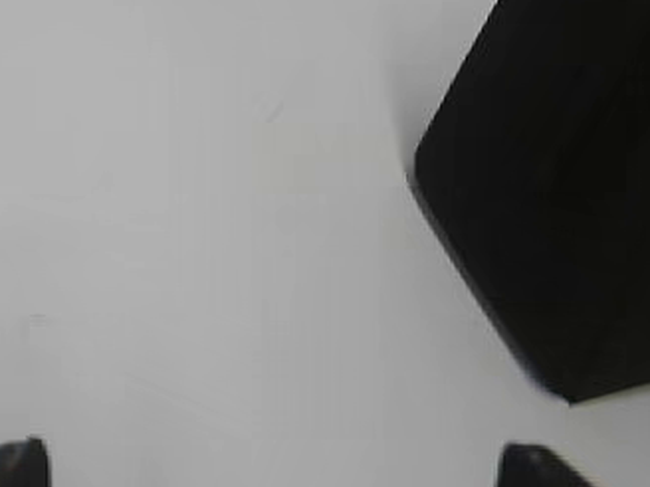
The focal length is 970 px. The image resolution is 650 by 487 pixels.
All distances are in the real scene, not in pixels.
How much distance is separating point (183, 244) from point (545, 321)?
0.550ft

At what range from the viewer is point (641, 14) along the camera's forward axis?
0.362m

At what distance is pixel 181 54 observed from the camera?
0.560 m

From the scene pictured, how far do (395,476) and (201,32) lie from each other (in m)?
0.305

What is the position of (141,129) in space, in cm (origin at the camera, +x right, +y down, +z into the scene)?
(-9.7, -6.0, 51.1)

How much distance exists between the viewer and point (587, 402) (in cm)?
42.4

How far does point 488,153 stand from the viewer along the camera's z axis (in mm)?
441

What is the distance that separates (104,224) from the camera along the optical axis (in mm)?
460

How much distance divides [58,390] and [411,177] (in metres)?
0.214

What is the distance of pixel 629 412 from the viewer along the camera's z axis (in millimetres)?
422

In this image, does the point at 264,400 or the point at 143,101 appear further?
the point at 143,101

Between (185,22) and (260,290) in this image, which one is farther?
(185,22)

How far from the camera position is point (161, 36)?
22.42 inches

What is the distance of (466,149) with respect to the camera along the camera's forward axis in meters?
0.458

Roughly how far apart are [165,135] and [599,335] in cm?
24.0

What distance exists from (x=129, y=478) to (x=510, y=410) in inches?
6.29

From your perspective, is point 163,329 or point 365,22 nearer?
point 163,329

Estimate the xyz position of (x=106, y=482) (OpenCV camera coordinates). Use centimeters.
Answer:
(-8.4, 9.2, 37.0)

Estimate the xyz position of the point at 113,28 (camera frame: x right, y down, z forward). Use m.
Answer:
(-0.125, -0.127, 0.571)

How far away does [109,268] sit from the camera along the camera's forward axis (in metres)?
0.443

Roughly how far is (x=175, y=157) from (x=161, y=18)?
0.411 feet
